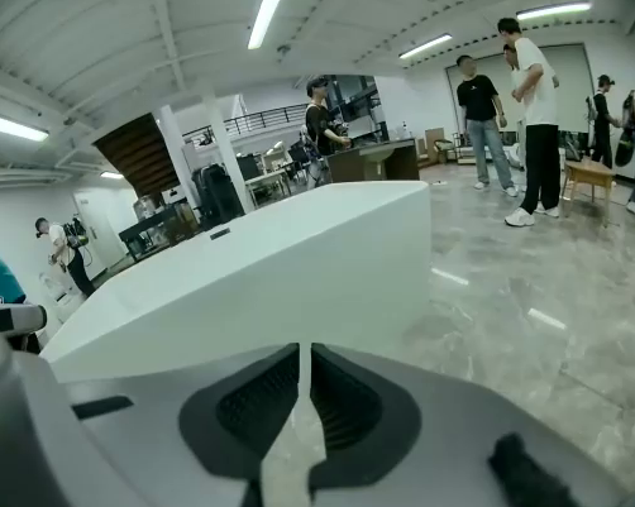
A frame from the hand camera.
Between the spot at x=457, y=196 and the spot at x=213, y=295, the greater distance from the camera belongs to the spot at x=457, y=196.
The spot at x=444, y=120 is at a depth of 394.6 cm.
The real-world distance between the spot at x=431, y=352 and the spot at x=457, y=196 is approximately 223.2 cm.
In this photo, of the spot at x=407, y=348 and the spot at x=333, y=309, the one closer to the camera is the spot at x=333, y=309.
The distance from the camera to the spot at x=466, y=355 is 58.0 cm.
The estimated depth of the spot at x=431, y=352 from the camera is 64.5 cm.
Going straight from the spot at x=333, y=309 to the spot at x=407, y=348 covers 42.8 cm.
